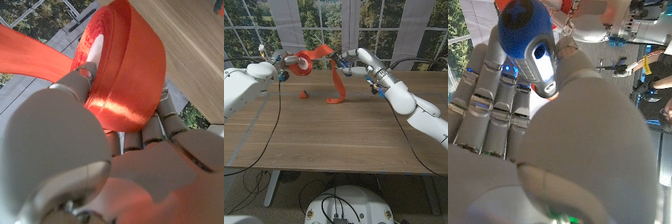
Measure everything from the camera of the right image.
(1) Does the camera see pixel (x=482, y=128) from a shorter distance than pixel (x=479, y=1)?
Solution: yes
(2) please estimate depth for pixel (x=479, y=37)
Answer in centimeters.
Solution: 52.4
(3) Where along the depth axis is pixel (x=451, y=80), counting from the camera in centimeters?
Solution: 44.8
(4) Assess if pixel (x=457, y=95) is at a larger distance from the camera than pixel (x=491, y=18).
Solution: no
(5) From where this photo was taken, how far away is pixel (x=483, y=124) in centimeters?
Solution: 9.9
